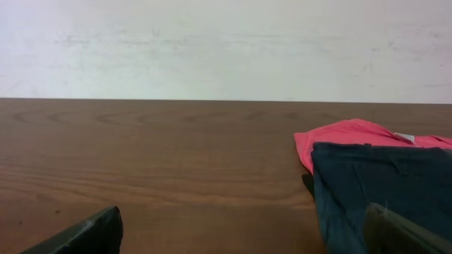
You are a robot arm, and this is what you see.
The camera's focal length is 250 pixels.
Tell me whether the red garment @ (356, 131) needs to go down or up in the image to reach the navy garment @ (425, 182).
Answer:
down
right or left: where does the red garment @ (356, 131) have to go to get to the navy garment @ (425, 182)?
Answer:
right
